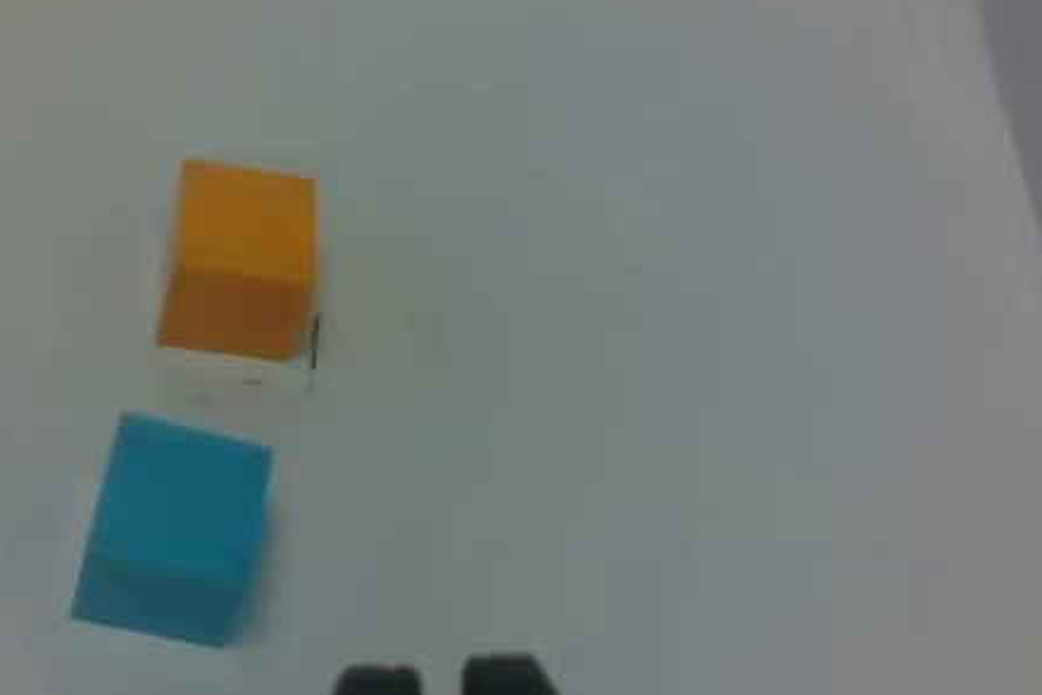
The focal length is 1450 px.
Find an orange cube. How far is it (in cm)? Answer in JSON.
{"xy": [241, 251], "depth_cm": 40.7}
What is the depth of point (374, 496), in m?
0.425
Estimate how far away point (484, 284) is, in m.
0.489
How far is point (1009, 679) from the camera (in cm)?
45.4
